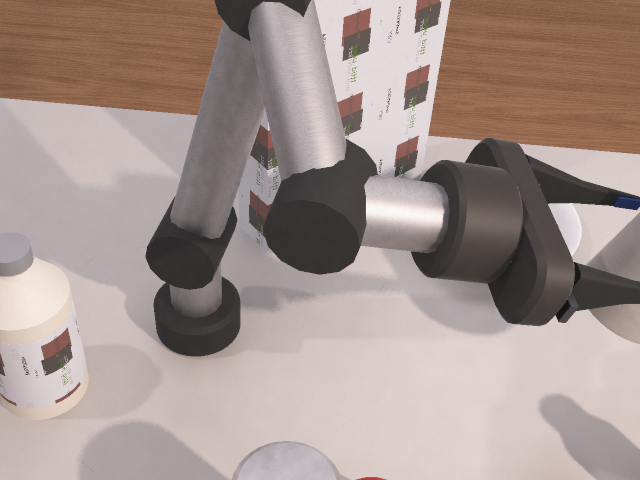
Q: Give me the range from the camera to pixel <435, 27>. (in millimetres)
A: ~783 mm.
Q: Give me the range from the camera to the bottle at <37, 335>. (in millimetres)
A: ~612 mm.
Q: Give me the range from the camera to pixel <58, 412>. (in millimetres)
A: ~675 mm.
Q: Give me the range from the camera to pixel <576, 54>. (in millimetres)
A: ~2747 mm.
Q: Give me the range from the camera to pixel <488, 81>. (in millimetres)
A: ~2609 mm.
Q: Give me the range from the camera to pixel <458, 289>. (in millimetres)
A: ~796 mm.
